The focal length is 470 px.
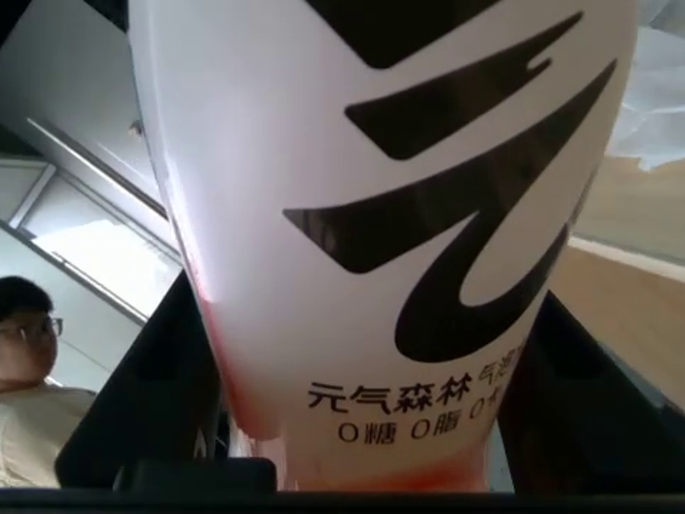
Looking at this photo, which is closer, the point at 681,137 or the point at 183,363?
the point at 183,363

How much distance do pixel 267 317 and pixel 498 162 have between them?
35 mm

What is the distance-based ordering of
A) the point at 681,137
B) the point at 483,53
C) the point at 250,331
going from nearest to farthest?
1. the point at 483,53
2. the point at 250,331
3. the point at 681,137

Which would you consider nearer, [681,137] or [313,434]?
[313,434]

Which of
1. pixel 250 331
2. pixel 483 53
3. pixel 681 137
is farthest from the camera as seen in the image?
pixel 681 137

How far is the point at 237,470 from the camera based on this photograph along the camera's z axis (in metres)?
0.062

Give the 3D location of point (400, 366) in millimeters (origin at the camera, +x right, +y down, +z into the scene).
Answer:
(8, 15, 67)

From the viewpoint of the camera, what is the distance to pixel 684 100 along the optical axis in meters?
0.295

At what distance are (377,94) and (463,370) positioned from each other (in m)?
0.043

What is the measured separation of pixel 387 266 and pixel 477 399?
3.3cm

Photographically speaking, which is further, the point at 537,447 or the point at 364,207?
the point at 537,447

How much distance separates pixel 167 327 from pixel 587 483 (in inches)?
2.92

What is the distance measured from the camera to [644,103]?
0.324 meters

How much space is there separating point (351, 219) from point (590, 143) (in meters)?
0.029

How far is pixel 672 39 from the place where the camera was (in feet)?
1.113

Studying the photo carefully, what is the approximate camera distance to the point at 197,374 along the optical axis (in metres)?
0.081

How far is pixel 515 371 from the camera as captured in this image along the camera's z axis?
0.090m

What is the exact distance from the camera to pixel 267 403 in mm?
73

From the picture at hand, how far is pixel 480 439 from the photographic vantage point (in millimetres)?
86

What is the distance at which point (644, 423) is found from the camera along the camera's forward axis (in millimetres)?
74

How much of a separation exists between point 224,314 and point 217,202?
0.062ft

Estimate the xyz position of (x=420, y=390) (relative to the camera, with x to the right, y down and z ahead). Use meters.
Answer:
(0.011, 0.020, 0.070)

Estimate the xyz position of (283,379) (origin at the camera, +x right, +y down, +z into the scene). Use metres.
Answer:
(-0.009, 0.018, 0.069)
